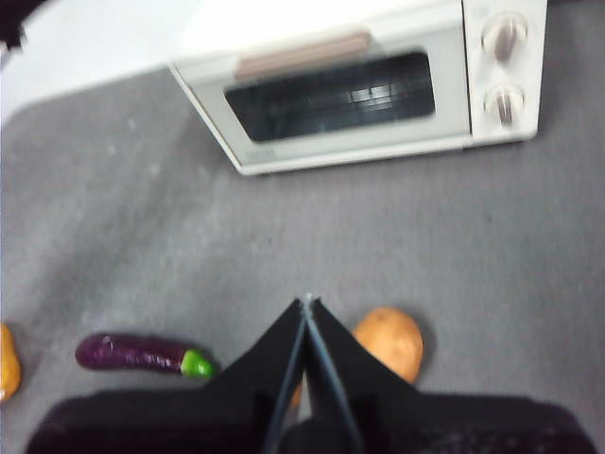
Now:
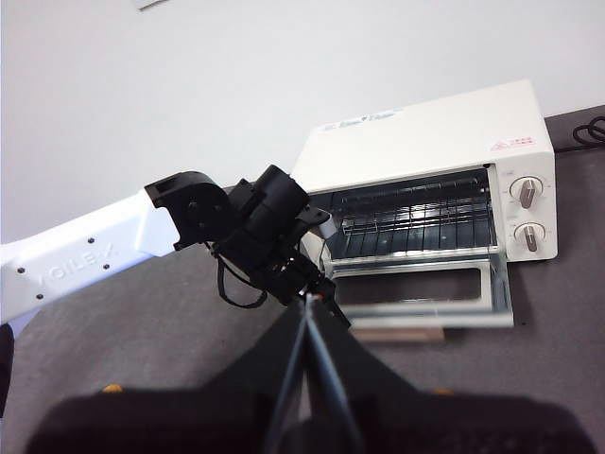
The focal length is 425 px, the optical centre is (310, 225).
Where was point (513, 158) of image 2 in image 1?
out of view
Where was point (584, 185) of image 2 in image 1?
[572, 43]
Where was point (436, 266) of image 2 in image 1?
[384, 154]
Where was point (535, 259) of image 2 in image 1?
[508, 139]
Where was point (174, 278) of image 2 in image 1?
[71, 188]
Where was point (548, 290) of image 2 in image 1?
[523, 177]
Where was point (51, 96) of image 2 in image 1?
out of view
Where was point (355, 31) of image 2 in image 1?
out of view
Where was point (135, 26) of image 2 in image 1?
out of view
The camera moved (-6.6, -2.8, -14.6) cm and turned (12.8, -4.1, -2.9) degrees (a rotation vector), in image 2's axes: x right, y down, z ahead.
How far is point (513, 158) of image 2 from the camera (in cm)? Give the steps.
Same point in image 1: out of view, so can't triangulate
Depth ≈ 50.9 cm
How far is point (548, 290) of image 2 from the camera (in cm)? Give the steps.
Same point in image 1: (523, 177)
Lens distortion: small
Corrected for the turn = (523, 177) rotated by (-12.8, 4.1, 2.9) degrees = (563, 284)
Parallax in x = 563 − 548 = 15 px
Pixels from centre = 563 − 310 = 253 px
Depth = (focal length × move right − pixels from centre × move ahead) / parallax = (425 × (-6.6) − 253 × (-14.6)) / 15 = (-2805 − (-3693.8)) / 15 = 888.8 / 15 = 59.3 cm
